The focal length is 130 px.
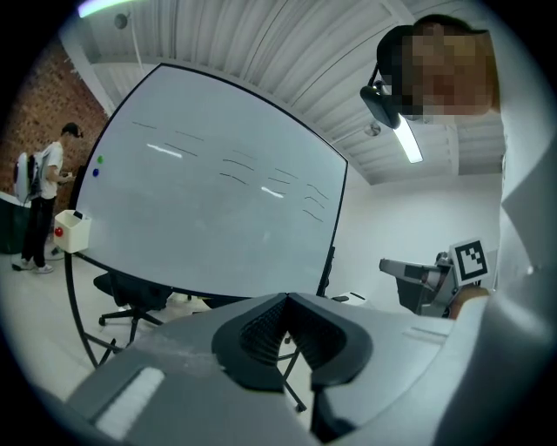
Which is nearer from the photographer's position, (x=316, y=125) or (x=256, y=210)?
(x=256, y=210)

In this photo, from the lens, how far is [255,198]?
462 mm

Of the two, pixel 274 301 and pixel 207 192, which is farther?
pixel 207 192

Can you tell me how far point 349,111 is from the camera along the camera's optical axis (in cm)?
115.7

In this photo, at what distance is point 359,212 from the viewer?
82.63 inches

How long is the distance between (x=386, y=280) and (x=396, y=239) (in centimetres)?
59.6

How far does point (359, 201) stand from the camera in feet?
7.044

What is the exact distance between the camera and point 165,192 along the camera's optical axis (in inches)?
12.59

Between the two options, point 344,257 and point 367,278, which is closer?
point 367,278

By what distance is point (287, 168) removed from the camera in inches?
20.42

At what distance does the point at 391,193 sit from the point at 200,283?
8.499 feet

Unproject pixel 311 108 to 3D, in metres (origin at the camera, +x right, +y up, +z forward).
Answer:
(0.390, 1.461, 1.305)

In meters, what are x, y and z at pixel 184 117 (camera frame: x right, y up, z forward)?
(-0.324, 0.368, 0.313)

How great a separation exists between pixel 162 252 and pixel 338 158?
3.011ft

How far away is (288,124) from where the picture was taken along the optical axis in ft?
1.660

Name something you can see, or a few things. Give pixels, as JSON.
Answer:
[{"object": "person", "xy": [39, 205]}, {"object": "dark chair", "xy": [130, 296]}, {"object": "brick wall", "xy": [34, 113]}, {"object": "white box", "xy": [71, 232]}]

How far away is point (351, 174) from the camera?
209.1 centimetres

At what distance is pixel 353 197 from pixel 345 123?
1328mm
